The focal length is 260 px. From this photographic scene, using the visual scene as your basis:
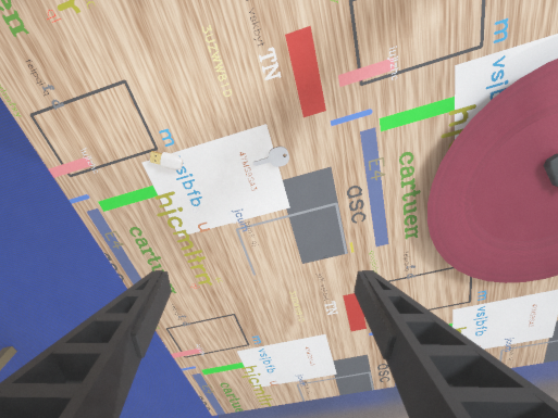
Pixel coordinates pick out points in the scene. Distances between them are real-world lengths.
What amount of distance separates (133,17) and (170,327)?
0.394m

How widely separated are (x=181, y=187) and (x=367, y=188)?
0.699 ft

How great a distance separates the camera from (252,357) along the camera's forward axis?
428 millimetres

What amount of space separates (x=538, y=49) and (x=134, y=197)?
0.429 meters

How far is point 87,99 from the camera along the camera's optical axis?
23.4cm

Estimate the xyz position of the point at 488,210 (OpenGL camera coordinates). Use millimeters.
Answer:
(239, 1, -325)

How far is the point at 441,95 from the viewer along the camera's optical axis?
0.264 metres

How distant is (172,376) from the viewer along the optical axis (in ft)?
4.901

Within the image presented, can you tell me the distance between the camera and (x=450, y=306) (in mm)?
401

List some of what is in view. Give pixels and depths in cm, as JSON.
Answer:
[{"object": "plug", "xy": [166, 160], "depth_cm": 25.8}, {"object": "key", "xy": [275, 157], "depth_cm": 27.5}, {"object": "plate", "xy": [511, 186], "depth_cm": 31.2}]

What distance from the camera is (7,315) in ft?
3.948

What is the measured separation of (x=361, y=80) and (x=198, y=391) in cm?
54.4

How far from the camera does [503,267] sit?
35.6 cm

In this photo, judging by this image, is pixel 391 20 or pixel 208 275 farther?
pixel 208 275

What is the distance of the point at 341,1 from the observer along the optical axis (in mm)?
219

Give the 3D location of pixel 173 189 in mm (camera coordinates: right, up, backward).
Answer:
(-125, 24, -285)
